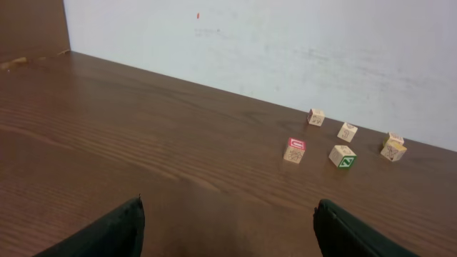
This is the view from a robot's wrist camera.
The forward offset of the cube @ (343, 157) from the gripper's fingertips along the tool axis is 0.28 m.
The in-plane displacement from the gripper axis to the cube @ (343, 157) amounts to 0.20 m to the right and 0.16 m down.
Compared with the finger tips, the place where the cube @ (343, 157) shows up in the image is higher.
